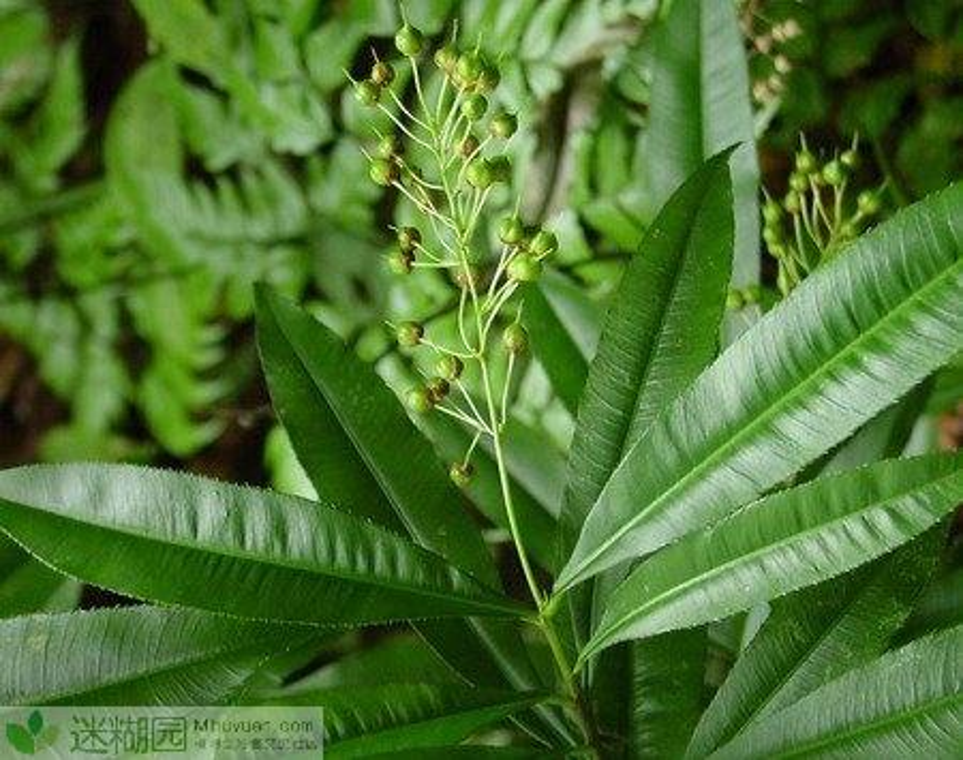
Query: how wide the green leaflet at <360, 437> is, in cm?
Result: 2.3 centimeters or so.
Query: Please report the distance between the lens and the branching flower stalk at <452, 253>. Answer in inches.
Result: Around 13.2 inches.
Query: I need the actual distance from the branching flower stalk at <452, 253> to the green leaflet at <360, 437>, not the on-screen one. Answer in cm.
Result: Straight line: 4.5 centimeters.
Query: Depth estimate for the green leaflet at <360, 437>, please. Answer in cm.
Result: The green leaflet at <360, 437> sits about 35.4 centimeters away.
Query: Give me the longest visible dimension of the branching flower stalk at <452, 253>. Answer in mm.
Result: Maybe 139 millimeters.
